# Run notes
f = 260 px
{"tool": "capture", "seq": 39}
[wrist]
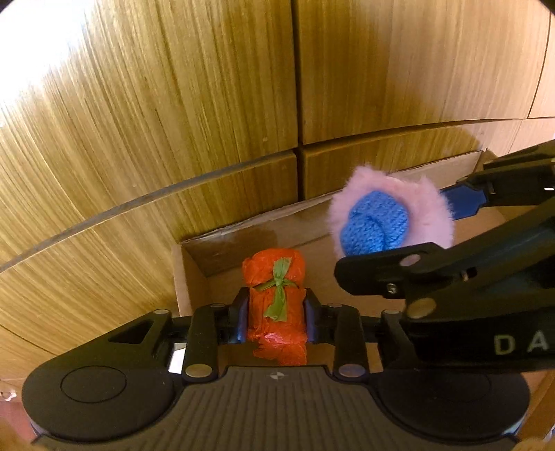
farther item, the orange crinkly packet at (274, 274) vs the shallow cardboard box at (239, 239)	The shallow cardboard box.
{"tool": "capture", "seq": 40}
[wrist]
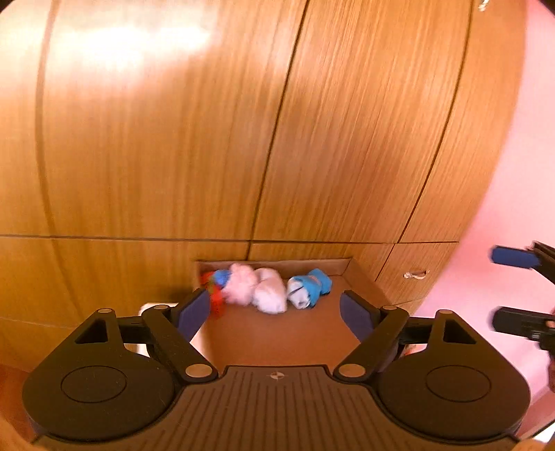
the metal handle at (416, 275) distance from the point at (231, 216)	56.0 centimeters.
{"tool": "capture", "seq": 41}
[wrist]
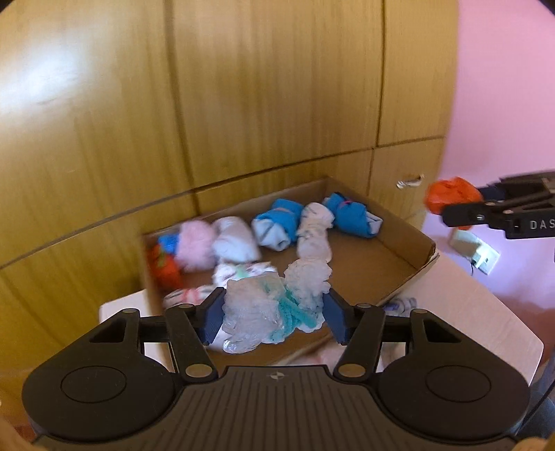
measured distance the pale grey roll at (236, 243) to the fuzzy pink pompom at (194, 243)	5.3 centimeters.
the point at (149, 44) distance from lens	19.5 centimeters.
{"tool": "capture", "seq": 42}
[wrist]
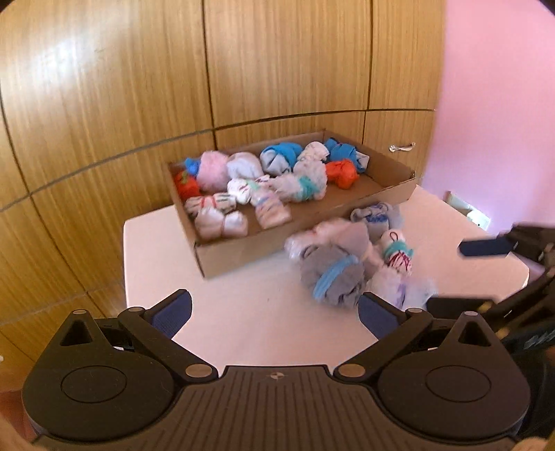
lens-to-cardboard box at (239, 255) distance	25.1 centimeters.
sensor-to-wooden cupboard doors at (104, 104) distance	27.6 centimeters.
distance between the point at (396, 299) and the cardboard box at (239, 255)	15.0 centimeters.
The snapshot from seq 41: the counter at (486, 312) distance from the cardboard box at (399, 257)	15.1 centimeters.
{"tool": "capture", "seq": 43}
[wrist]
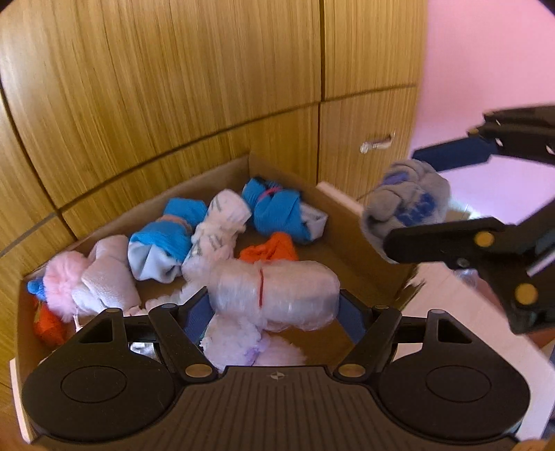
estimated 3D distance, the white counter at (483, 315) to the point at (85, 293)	34.8 centimeters.
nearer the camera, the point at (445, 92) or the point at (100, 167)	The point at (100, 167).
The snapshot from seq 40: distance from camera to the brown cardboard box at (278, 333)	37.1 centimeters.
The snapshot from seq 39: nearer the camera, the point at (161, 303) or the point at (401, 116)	The point at (401, 116).
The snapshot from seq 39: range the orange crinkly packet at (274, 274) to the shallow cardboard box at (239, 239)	5.1 centimeters.
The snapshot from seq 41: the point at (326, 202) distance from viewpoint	39.2 centimeters.
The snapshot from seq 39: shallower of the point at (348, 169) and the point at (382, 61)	The point at (382, 61).
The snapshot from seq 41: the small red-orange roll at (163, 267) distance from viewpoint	28.9 centimeters.
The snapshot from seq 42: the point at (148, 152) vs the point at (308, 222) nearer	The point at (308, 222).
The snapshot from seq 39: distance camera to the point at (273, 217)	17.6 centimeters.
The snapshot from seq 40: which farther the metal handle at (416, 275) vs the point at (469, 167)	The metal handle at (416, 275).
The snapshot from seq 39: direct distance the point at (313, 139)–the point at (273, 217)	5.8 centimeters.
